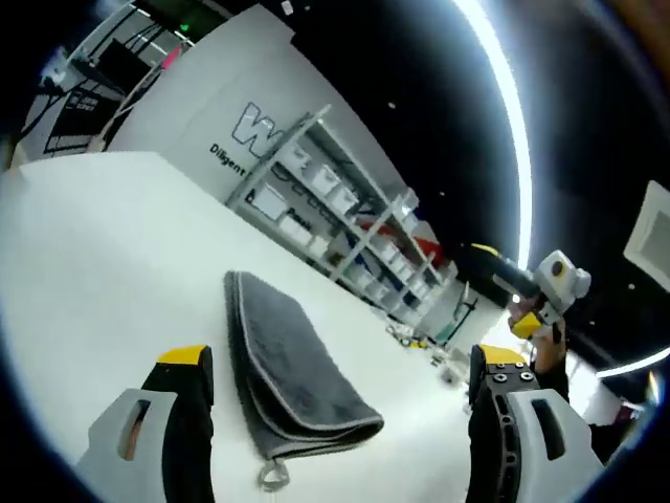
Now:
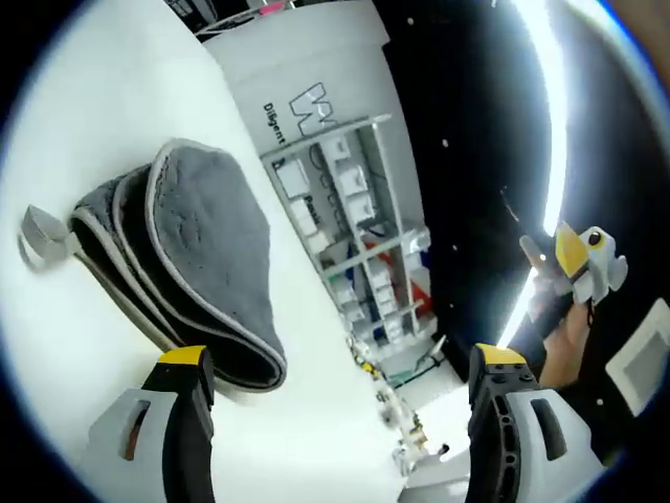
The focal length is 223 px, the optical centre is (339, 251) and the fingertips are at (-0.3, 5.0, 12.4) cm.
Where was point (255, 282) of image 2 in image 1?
[333, 374]
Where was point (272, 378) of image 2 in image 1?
[377, 427]
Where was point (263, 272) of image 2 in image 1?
[328, 358]
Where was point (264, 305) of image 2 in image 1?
[348, 388]
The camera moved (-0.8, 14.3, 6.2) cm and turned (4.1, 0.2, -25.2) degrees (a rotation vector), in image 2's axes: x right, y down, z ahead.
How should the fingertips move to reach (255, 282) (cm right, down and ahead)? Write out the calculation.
Same point in image 1: (333, 374)
Lens distortion: too large to triangulate
Depth ≈ 20.7 cm
Right of the camera ≈ -8.2 cm
Down from the camera ≈ 3.1 cm
From the fingertips = (right, down, depth) - fingertips = (-8.2, 3.1, 20.7) - (-0.3, 5.0, 12.4) = (-7.9, -1.9, 8.3) cm
If I closed now, would that point be between the fingertips? no
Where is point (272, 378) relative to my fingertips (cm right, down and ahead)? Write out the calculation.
Same point in image 1: (377, 427)
Lens distortion: too large to triangulate
Depth ≈ 13.2 cm
Right of the camera ≈ -4.6 cm
Down from the camera ≈ 8.9 cm
From the fingertips = (right, down, depth) - fingertips = (-4.6, 8.9, 13.2) - (-0.3, 5.0, 12.4) = (-4.3, 3.9, 0.8) cm
If I closed now, would that point be between the fingertips? no
